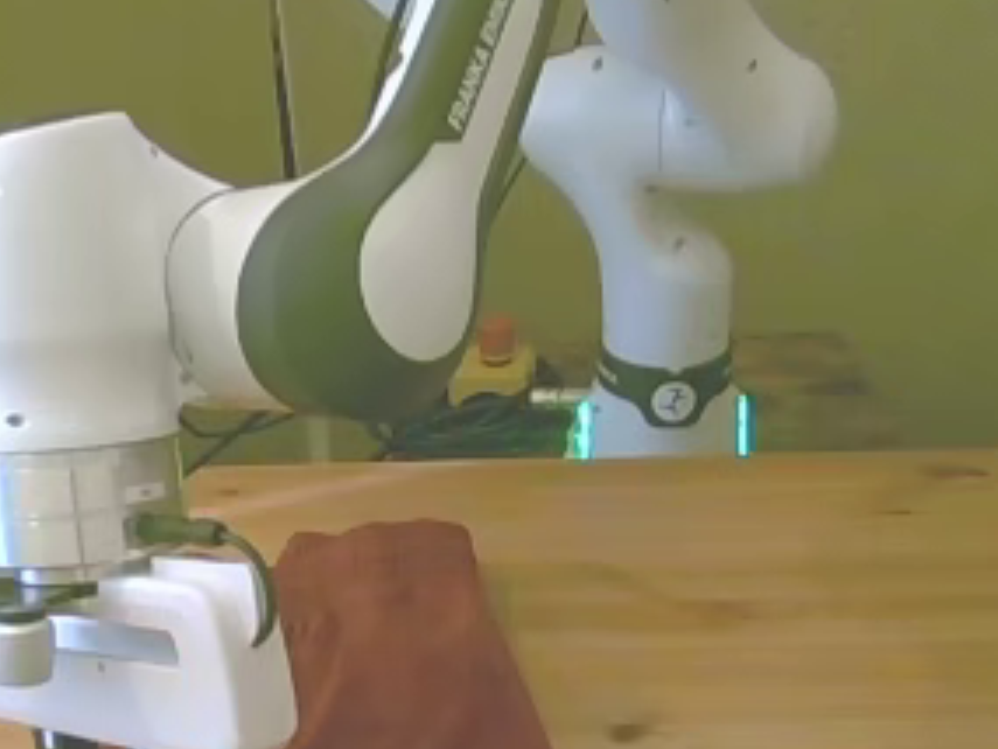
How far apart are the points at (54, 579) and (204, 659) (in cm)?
8.0
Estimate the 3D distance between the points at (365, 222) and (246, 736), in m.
0.201
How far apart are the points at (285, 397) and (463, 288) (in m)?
0.084
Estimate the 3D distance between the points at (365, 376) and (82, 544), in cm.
13.0
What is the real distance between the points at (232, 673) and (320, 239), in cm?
16.7
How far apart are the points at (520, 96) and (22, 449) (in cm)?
25.7
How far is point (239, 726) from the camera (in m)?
0.523
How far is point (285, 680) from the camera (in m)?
0.542
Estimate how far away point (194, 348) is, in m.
0.572
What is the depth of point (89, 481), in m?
0.533
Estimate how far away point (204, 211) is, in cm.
57.8
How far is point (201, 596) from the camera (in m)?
0.518
